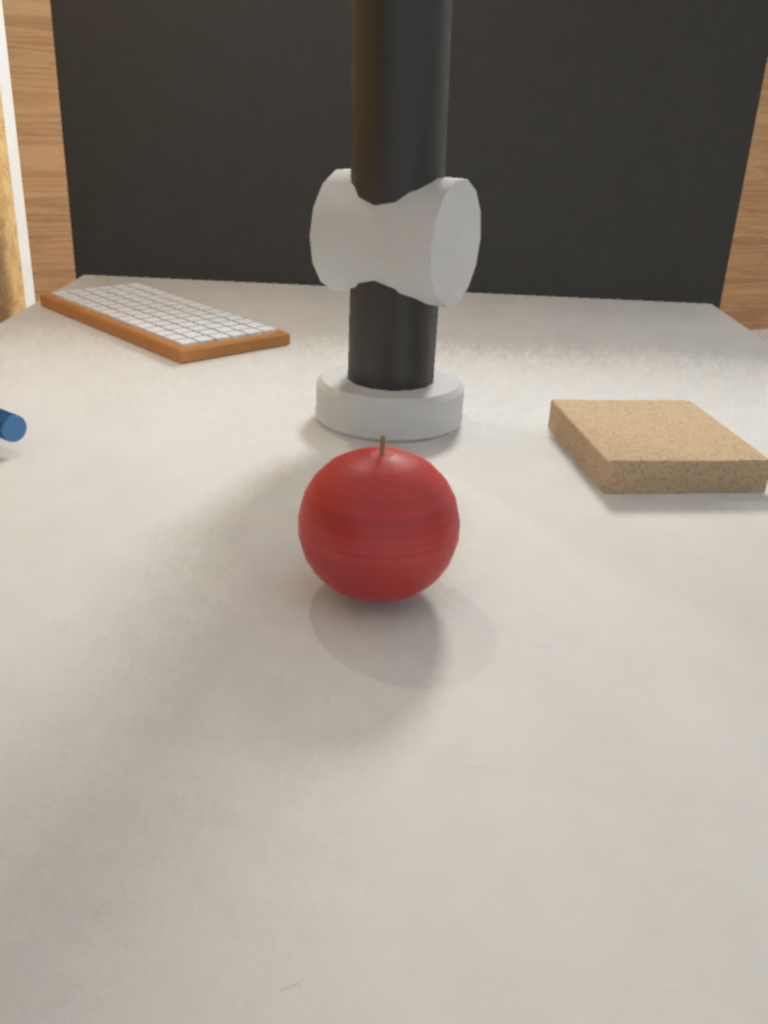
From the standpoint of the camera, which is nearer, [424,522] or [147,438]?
[424,522]

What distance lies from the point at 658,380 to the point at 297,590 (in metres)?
0.539

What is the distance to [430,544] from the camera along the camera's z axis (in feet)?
1.481

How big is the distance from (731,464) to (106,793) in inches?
18.43

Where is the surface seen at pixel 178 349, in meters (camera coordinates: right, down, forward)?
(-0.195, -0.154, 0.878)

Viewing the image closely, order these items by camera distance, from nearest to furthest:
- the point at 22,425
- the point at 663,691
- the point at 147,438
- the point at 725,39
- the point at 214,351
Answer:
the point at 663,691, the point at 22,425, the point at 147,438, the point at 214,351, the point at 725,39

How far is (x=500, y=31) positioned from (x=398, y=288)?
631mm

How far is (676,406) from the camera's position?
2.438 feet

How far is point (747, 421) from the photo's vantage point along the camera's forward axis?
0.795 meters

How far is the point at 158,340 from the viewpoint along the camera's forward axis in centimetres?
90.3

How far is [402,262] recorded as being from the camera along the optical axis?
0.657 m

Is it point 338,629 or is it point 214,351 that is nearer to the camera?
point 338,629

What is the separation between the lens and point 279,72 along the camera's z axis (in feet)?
3.779

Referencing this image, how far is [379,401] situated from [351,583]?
265mm

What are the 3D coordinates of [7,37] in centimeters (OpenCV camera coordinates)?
(-113.5, -143.1, 279.6)

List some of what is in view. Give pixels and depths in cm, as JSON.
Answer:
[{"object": "box", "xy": [656, 447], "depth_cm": 65.3}]

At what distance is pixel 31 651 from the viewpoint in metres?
0.432

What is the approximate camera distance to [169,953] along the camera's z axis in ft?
0.938
